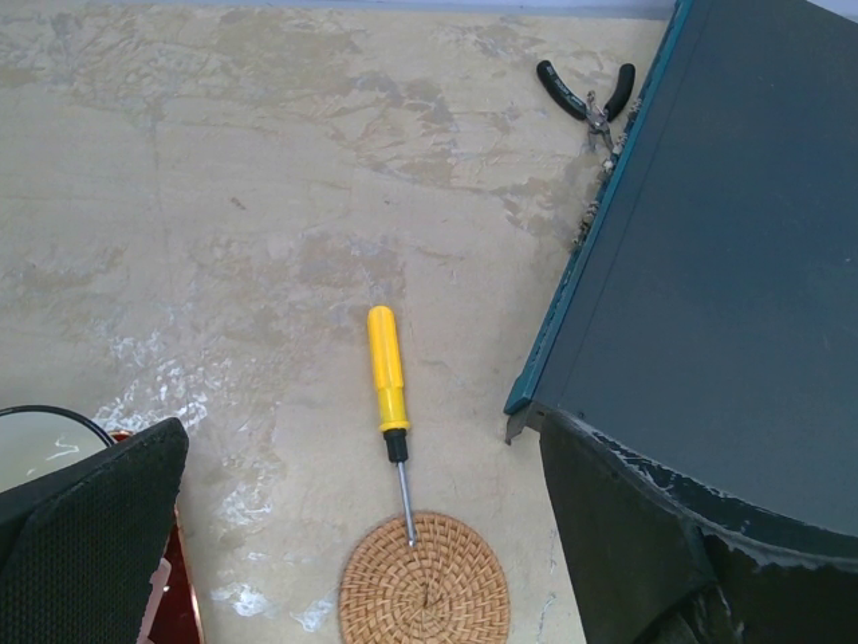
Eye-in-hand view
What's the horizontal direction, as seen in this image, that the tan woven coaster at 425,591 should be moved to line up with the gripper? Left.
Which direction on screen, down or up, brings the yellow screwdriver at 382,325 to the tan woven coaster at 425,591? Down.
